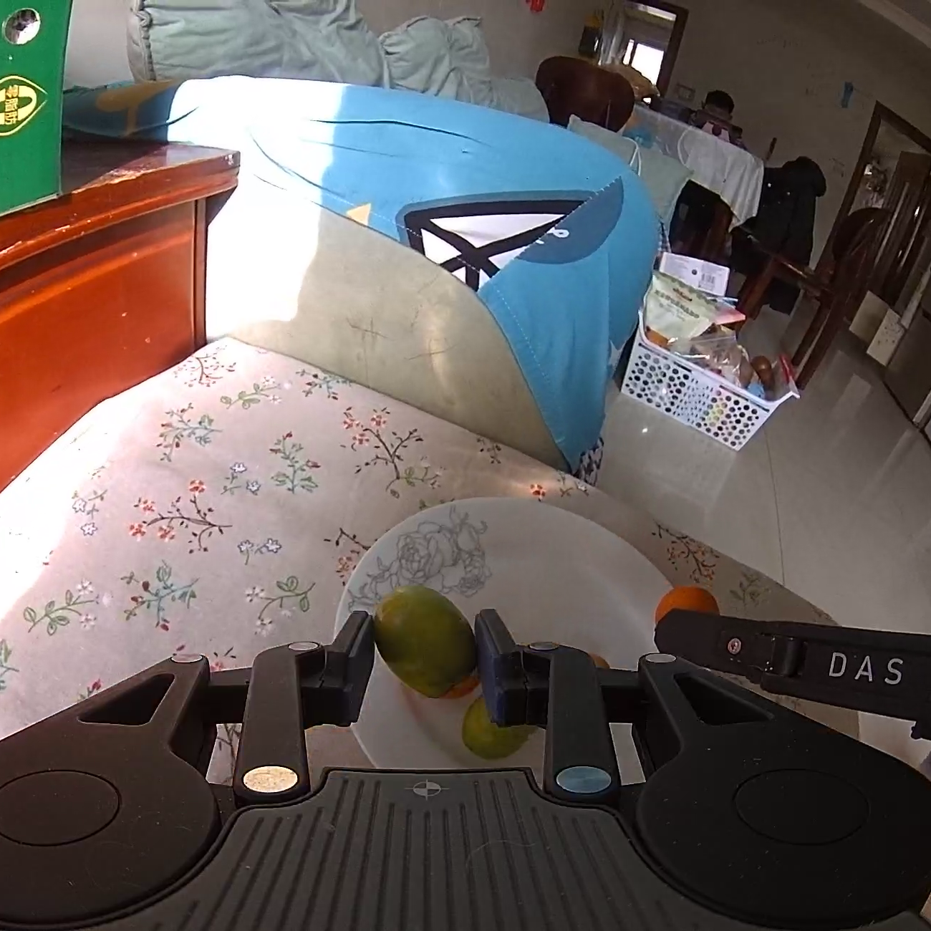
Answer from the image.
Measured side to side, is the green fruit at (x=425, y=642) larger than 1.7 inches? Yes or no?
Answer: no
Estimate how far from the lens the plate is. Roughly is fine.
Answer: about 12 inches
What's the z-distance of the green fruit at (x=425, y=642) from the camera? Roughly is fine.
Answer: about 6 inches
